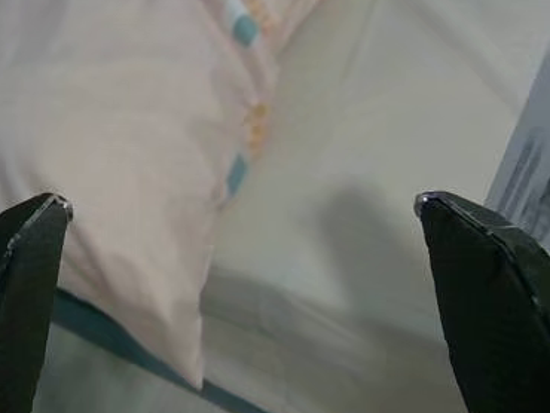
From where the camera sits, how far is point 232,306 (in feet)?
1.680

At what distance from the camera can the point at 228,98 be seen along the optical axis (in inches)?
19.07

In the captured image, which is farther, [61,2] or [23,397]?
[61,2]

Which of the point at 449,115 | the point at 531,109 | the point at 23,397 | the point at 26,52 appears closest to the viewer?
the point at 23,397

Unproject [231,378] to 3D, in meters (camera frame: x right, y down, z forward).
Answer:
(-0.044, 0.169, 0.615)

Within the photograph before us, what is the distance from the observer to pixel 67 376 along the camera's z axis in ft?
2.845

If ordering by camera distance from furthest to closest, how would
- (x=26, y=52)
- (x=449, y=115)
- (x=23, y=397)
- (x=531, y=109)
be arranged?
1. (x=449, y=115)
2. (x=26, y=52)
3. (x=531, y=109)
4. (x=23, y=397)

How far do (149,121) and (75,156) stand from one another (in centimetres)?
6.1

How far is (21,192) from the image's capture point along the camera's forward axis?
414 millimetres

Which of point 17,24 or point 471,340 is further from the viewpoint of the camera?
point 17,24

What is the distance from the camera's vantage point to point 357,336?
0.475 metres

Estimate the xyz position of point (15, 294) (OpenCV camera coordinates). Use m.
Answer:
(-0.036, 0.012, 0.082)

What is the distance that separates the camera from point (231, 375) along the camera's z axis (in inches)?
24.09

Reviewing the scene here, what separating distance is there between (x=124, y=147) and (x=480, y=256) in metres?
0.358

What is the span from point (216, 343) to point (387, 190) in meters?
0.218

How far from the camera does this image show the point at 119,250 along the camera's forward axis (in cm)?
40.8

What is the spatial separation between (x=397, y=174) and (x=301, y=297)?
13.1cm

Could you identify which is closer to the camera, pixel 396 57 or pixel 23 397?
pixel 23 397

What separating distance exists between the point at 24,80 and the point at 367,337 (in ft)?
1.057

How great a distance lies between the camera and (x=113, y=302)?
0.442 meters

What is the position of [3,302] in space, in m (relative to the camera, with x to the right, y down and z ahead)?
(-0.035, 0.013, 0.077)

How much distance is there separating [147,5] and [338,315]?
287 millimetres

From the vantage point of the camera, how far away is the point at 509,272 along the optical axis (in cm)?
8.7
